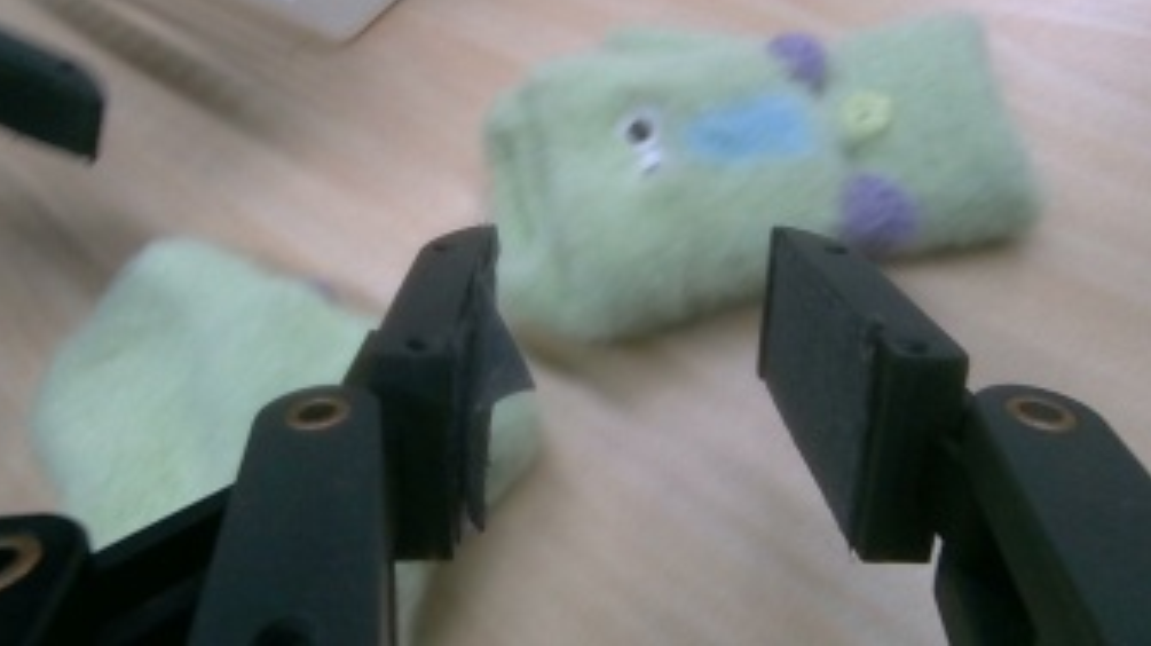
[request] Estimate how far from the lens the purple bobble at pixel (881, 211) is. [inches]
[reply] Depth: 5.5 inches.
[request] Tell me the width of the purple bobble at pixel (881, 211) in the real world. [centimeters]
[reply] Around 1.3 centimeters, I'd say.
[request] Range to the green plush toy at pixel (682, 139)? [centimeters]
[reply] The green plush toy at pixel (682, 139) sits about 15.2 centimeters away.
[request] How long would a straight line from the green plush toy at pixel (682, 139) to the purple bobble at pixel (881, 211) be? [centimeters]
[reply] 4.0 centimeters or so.
